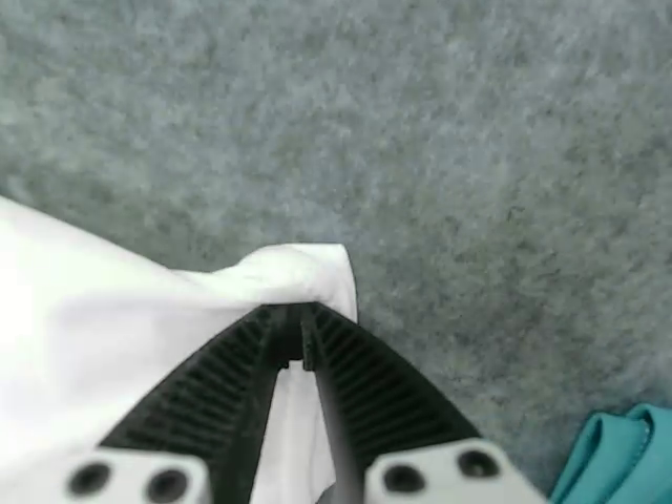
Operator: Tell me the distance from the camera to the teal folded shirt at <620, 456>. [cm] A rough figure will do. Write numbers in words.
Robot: Thirteen centimetres.
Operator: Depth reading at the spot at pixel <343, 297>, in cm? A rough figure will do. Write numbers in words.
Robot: Twelve centimetres.
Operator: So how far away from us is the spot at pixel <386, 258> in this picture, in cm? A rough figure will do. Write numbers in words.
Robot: Twelve centimetres.
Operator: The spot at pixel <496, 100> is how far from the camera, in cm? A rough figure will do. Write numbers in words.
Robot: Eleven centimetres.
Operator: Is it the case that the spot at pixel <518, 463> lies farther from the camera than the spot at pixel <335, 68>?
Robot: Yes.
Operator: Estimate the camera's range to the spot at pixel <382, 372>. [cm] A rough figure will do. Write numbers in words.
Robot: Ten centimetres.
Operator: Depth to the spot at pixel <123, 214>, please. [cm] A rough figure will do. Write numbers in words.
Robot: Twelve centimetres.
